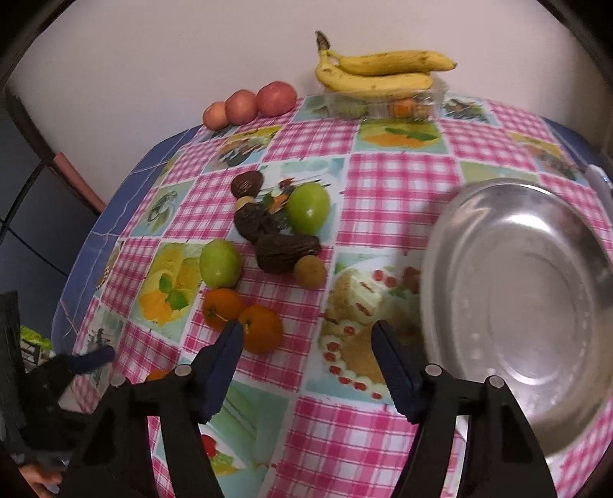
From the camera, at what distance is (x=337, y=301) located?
179mm

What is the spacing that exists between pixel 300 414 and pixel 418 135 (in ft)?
1.063

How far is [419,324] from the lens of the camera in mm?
151

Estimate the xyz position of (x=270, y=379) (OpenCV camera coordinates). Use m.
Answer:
(-0.026, 0.087, 0.161)

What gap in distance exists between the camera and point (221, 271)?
18.8 centimetres

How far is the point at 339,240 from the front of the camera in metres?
0.205

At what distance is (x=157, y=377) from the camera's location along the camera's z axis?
152mm

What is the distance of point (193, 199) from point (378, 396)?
13.28 inches

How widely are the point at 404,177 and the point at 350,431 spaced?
0.752 feet

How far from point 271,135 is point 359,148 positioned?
0.166 meters

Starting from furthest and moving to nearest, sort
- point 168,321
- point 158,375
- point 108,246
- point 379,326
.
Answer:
point 108,246, point 168,321, point 158,375, point 379,326

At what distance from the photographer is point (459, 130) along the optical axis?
0.232 meters

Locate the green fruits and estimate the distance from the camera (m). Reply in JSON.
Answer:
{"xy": [219, 263], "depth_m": 0.189}

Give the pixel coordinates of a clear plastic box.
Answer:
(384, 102)

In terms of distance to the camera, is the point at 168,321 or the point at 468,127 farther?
the point at 468,127

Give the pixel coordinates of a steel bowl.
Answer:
(524,306)

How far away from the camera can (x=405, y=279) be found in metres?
0.171

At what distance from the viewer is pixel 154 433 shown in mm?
150

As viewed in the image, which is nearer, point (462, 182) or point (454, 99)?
point (462, 182)

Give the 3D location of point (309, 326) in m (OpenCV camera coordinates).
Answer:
(0.003, 0.048, 0.175)
